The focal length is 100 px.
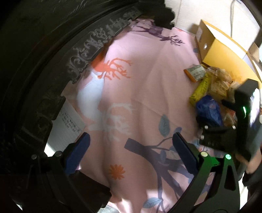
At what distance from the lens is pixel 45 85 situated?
0.13 meters

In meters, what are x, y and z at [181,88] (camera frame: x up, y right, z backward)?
(0.040, 0.128, -0.227)

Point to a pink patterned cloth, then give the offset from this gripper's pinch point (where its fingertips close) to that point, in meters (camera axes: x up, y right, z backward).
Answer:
(147, 78), offset (0.099, 0.041, -0.107)

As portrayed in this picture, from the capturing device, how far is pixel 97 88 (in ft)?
0.73

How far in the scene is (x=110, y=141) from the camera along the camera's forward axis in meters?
0.18

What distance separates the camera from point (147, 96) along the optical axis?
0.22 metres

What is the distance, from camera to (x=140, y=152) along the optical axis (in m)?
0.17

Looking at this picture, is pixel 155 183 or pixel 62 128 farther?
pixel 62 128

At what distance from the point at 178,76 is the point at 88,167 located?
30.6cm

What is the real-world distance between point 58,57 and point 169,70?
267 millimetres

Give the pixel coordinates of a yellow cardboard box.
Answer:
(224,54)

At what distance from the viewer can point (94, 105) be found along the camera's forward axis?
209 mm

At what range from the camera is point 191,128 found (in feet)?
0.62

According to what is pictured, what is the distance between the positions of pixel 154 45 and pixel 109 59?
0.528 feet

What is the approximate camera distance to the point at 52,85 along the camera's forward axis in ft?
0.46

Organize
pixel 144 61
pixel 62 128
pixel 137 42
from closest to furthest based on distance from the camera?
pixel 62 128 → pixel 144 61 → pixel 137 42

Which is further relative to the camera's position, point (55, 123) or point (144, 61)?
point (144, 61)

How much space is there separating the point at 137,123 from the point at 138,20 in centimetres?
47.4

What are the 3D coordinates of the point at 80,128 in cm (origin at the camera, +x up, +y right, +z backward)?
(-5.1, -10.8, -19.1)

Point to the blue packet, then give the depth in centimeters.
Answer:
(209,109), 16.7 centimeters
